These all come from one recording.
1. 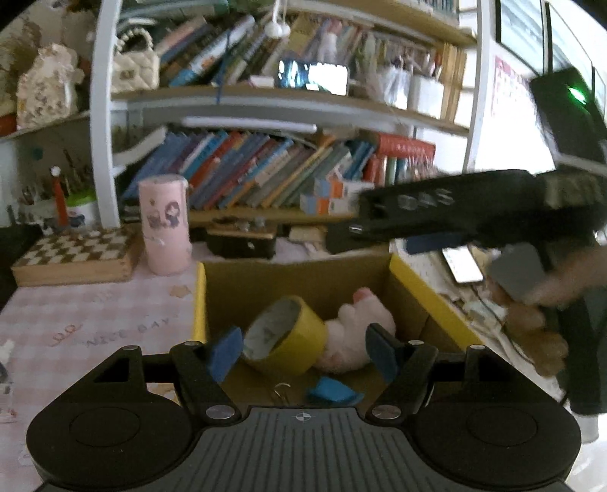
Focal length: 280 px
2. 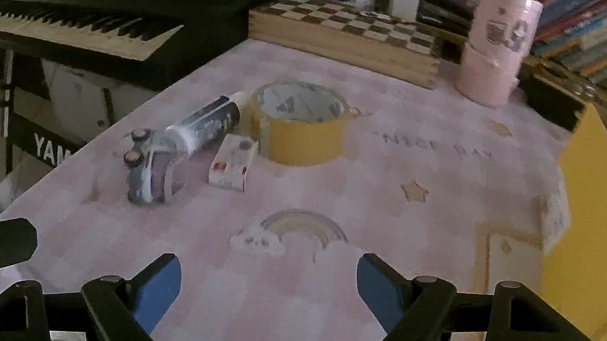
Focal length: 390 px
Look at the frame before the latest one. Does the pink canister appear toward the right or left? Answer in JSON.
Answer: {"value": "left"}
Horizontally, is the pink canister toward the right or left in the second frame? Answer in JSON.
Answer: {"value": "right"}
